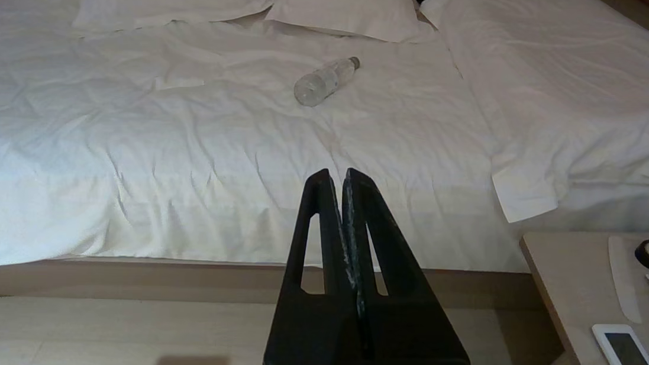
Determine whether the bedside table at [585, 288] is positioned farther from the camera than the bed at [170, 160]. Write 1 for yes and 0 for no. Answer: 0
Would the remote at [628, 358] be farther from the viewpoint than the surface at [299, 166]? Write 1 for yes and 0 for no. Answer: 0
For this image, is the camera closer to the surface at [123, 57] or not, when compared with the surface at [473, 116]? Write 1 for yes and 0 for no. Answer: 0
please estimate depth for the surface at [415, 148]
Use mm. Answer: Roughly 717 mm.
